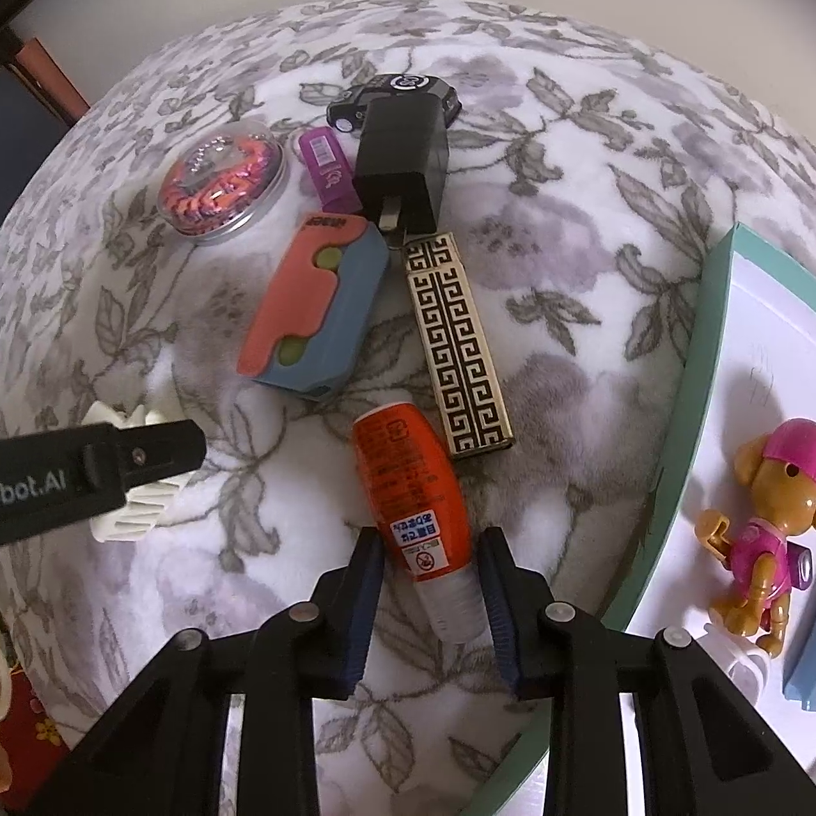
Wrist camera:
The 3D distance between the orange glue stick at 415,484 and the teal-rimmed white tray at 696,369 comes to ten centimetres.
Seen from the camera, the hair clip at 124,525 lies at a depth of twelve centimetres.
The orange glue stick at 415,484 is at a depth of eleven centimetres.
